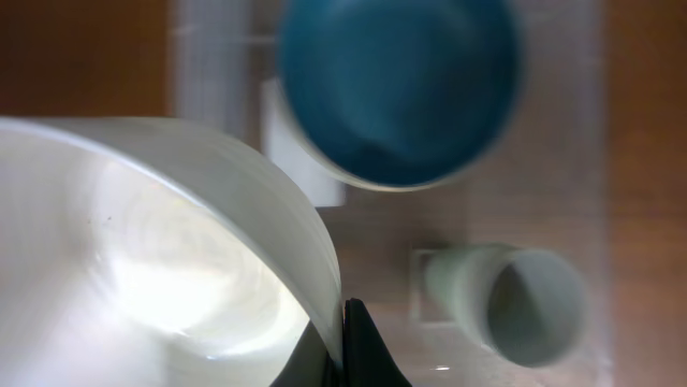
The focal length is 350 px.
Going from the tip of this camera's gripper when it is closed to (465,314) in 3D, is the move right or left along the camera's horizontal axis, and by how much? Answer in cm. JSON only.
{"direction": "right", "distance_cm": 8.4}

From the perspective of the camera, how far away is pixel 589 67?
0.398m

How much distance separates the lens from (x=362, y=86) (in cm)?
33.1

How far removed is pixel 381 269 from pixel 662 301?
0.326 m

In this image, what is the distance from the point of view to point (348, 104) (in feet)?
1.090

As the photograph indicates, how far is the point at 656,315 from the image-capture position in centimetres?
38.5

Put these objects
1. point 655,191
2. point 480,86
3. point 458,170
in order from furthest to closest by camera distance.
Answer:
point 655,191
point 480,86
point 458,170

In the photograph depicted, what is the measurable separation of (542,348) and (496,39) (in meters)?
0.255

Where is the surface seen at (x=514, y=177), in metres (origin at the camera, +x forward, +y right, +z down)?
(0.374, 0.183, -0.018)

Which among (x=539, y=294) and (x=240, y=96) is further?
(x=240, y=96)

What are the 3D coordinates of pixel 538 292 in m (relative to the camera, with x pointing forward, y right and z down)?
(0.256, 0.143, 0.073)

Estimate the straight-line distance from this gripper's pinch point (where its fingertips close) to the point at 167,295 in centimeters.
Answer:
7.6

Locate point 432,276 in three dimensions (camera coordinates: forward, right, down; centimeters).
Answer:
(32.4, 8.1, 7.6)

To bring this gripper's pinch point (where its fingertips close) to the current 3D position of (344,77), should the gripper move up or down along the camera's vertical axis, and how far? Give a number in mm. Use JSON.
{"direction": "up", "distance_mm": 144}

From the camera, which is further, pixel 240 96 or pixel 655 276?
pixel 655 276

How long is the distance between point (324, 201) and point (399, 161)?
8.2cm

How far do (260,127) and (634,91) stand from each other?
430 mm

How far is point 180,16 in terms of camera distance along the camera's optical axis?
339mm

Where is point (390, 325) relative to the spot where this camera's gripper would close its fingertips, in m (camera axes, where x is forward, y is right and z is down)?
(0.249, 0.046, 0.095)

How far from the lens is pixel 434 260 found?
0.341 metres

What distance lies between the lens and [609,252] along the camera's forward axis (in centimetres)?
38.3

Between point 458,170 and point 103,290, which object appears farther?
point 458,170

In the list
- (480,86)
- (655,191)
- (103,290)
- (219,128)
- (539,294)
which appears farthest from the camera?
(655,191)

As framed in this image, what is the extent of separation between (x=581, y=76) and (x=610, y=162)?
103 mm

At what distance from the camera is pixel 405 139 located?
13.04 inches

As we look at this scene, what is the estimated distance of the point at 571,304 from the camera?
0.234 metres

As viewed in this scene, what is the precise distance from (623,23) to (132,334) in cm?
55.8
